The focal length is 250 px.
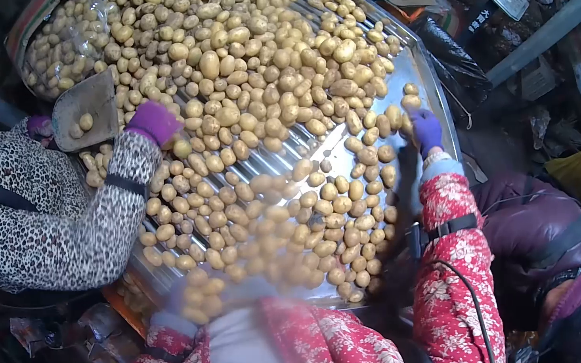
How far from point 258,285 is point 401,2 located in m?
1.281

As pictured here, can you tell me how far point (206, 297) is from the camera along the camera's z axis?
422 mm

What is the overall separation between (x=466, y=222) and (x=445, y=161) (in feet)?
0.435

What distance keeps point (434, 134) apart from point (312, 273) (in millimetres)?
403

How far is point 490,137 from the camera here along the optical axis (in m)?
1.377

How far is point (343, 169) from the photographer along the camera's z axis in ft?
1.894

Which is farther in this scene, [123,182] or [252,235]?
[252,235]

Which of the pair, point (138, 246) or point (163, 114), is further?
point (138, 246)

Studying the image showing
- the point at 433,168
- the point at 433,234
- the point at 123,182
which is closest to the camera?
the point at 123,182

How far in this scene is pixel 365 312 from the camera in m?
0.527

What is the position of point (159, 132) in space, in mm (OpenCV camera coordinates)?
(-227, -82, 375)

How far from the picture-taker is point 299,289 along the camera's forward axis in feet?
1.767

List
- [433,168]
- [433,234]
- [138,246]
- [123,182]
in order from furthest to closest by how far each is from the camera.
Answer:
[138,246], [433,168], [433,234], [123,182]

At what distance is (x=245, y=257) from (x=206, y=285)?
0.128m

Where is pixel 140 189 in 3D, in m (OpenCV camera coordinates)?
(-0.235, 0.016, 0.333)

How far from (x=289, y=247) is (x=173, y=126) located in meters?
0.353

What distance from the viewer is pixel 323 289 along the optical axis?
54.7 cm

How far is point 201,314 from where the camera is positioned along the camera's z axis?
1.367 feet

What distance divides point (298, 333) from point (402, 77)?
683 millimetres

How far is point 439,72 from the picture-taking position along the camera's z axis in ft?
2.185

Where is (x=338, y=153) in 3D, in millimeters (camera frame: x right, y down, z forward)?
(115, -66, 580)

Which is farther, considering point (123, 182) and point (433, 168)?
point (433, 168)

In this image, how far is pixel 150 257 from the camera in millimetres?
494
